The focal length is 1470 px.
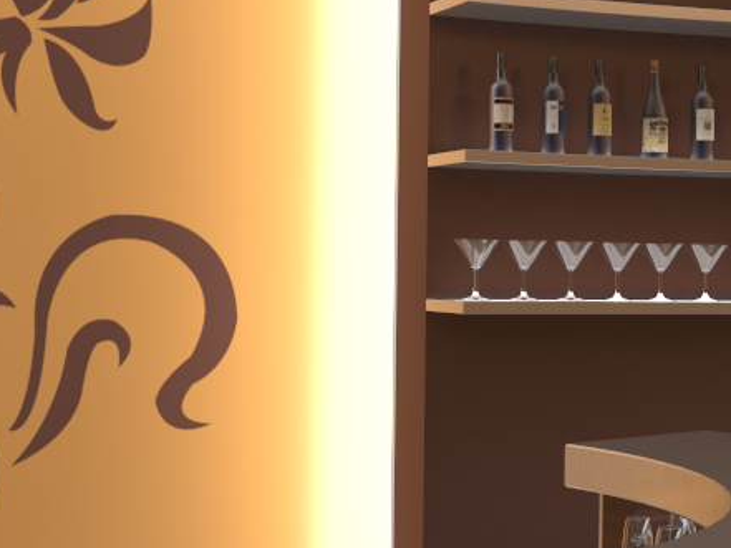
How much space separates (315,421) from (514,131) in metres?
1.26

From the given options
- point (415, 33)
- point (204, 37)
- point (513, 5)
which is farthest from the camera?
point (204, 37)

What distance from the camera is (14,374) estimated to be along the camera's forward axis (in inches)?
176

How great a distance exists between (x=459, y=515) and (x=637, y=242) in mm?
1007

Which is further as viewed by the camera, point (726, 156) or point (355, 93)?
point (355, 93)

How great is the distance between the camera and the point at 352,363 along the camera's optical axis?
199 inches

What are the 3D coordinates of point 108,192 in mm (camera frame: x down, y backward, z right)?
(-254, -4608, -803)

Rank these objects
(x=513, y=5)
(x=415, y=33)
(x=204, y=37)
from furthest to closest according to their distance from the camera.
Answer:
(x=204, y=37) > (x=415, y=33) > (x=513, y=5)

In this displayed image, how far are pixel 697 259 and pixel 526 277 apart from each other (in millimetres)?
528

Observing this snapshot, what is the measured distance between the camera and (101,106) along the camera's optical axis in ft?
15.1

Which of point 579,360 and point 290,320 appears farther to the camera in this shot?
point 290,320

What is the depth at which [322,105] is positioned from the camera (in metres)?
4.98

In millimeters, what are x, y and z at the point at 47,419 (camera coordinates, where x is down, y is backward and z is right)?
(447, -4520, -974)

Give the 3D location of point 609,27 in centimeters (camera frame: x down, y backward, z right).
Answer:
(-75, -447, 74)

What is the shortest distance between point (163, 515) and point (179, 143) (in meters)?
1.19

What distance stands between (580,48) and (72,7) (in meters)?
1.57

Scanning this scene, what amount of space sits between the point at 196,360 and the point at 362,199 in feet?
2.67

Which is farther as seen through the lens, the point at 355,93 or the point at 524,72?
the point at 355,93

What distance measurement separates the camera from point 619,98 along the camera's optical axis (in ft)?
14.8

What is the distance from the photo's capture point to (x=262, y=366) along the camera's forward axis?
4880 millimetres

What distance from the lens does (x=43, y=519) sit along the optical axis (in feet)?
14.8

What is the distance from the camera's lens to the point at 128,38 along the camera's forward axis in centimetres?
463

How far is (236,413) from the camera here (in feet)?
15.9
